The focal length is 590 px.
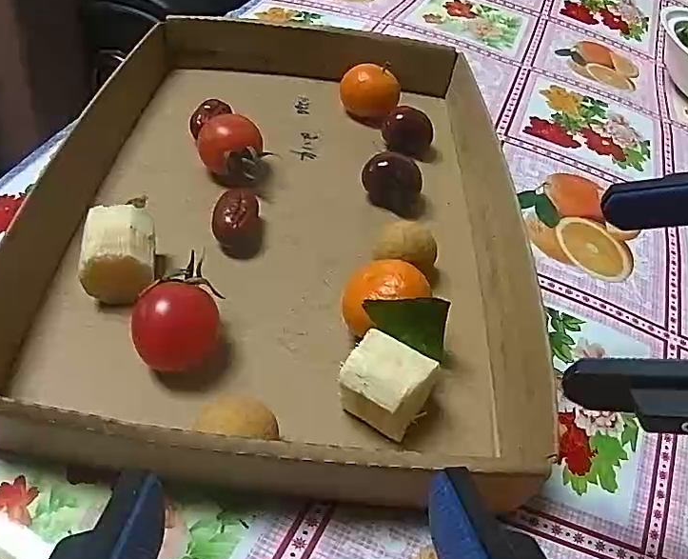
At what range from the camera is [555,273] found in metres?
0.28

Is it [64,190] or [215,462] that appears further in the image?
[64,190]

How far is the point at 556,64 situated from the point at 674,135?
117 millimetres

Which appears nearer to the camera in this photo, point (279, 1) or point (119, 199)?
point (119, 199)

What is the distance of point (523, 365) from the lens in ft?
0.68

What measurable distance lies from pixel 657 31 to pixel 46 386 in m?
0.62

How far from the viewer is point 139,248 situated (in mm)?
221

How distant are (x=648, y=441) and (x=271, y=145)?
0.792ft

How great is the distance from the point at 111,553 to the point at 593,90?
0.46 metres

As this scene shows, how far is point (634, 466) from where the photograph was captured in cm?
20.6

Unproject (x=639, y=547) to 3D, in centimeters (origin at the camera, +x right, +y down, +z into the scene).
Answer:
(11.3, 9.6, 18.2)

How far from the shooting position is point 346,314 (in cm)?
22.0

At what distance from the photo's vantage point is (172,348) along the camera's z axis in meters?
0.20

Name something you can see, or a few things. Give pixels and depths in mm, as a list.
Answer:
- cardboard tray (228, 455): 157 mm

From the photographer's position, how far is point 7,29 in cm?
110.5

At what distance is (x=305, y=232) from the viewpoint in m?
0.27

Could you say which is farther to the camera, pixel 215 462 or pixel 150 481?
pixel 215 462

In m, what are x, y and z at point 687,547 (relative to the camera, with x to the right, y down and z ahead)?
(0.136, 0.099, 0.182)
